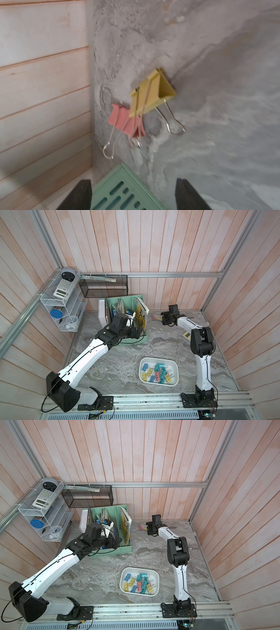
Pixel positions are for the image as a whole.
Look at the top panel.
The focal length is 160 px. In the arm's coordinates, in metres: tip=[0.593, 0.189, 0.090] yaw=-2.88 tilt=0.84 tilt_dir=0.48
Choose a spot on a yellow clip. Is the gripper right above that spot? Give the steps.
Yellow clip: pixel (153, 92)
Spot straight below the gripper: (195, 128)
Error right in the picture ≈ -0.036 m
Error up in the picture ≈ 0.023 m
Picture right, in the arm's axes = (cos(yaw), sin(yaw)) = (cos(-2.88), sin(-2.88)) = (-0.966, -0.259)
Picture up, in the arm's axes = (-sin(yaw), cos(yaw)) = (0.259, -0.966)
Move = error right × picture right + error up × picture up = -0.036 × (-0.966, -0.259) + 0.023 × (0.259, -0.966) = (0.041, -0.013) m
Target = tip + move = (0.593, 0.189) + (0.041, -0.013) = (0.634, 0.176) m
Length of the move = √(0.041² + (-0.013)²) = 0.043 m
Lined up (within 0.02 m)? 0.043 ≥ 0.02, so no
